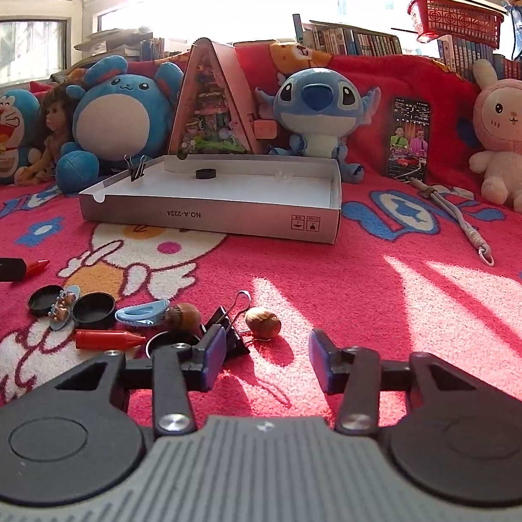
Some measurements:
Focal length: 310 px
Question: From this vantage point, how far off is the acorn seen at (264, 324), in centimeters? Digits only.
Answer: 18.0

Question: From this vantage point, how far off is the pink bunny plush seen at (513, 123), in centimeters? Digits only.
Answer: 36.2

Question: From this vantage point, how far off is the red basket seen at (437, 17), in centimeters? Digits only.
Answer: 42.4

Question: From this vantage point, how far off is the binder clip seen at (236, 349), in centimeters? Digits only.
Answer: 17.0

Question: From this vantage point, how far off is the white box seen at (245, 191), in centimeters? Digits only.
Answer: 41.8

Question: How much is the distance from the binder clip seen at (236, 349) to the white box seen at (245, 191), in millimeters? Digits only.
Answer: 285

